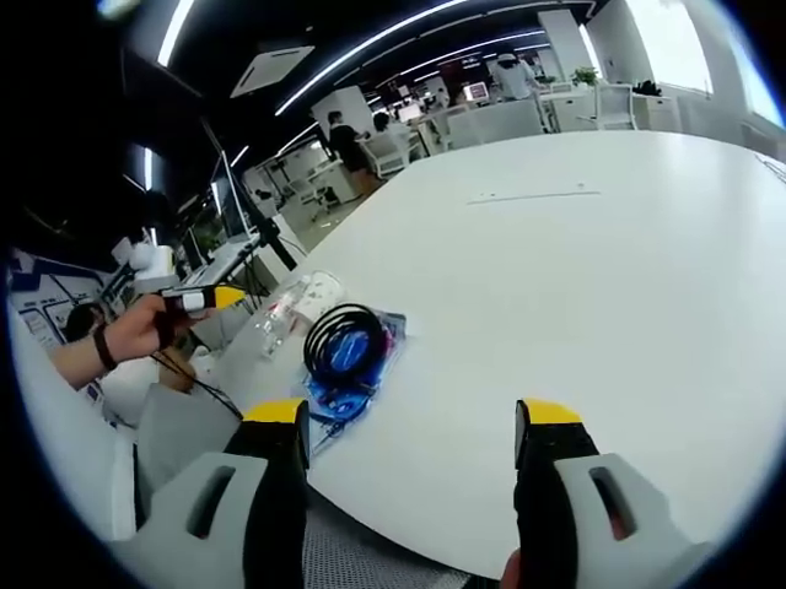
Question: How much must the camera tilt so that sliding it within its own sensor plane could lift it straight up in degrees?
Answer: 34°

